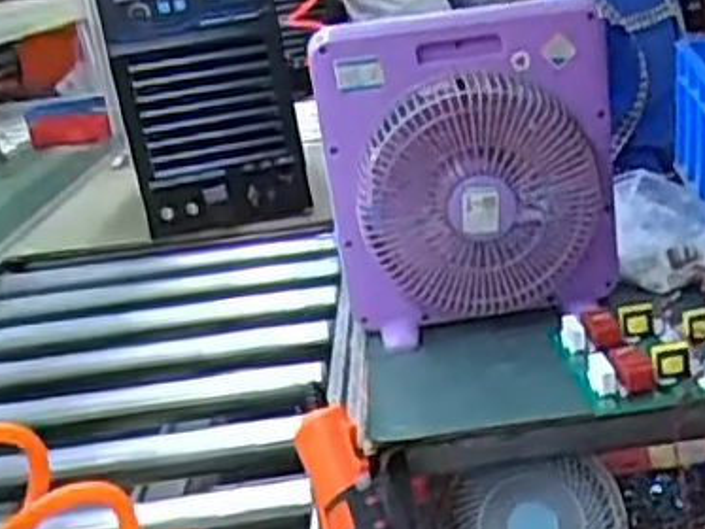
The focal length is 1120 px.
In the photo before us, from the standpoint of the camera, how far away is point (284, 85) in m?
1.853

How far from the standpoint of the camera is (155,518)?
1045mm

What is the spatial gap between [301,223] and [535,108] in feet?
2.592

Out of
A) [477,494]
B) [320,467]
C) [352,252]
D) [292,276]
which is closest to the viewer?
[320,467]

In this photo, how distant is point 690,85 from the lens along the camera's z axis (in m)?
1.526

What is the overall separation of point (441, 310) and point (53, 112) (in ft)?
5.655

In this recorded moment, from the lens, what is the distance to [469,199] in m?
1.144

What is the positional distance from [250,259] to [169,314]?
227 millimetres

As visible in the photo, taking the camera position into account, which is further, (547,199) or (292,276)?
(292,276)

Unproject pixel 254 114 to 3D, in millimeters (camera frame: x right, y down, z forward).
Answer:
(-158, -246, 1871)

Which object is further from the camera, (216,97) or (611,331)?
(216,97)

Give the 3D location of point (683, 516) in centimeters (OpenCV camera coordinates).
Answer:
(43.2, 33.0, 142.4)

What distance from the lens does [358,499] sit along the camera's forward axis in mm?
834

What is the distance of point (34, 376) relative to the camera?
4.598 ft

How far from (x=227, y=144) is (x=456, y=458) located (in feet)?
2.981

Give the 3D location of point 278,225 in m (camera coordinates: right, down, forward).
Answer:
(-0.119, -0.064, 1.882)

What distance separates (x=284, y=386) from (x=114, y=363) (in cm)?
23.9

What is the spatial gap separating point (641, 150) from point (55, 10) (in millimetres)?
1098

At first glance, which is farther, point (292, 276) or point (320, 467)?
point (292, 276)

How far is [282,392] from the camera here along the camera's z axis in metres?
1.293

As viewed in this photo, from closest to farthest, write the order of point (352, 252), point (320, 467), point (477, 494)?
point (320, 467), point (477, 494), point (352, 252)

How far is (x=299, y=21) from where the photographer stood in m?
1.903

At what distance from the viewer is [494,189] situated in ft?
3.757
